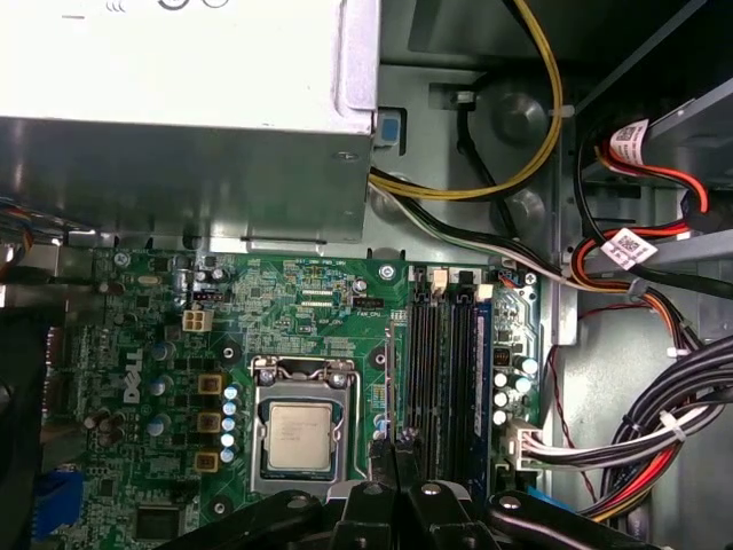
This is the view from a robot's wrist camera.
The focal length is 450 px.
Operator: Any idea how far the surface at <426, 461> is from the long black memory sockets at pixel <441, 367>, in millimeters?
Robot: 46 mm.
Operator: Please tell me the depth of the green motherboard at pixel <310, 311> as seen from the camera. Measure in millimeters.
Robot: 226 mm.
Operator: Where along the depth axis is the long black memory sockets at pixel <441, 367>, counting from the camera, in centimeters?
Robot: 22.1 cm.
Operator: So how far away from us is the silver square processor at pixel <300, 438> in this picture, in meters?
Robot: 0.216 m.
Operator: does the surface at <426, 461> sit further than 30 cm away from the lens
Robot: Nope.
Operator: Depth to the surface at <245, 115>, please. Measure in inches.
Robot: 3.5 in.
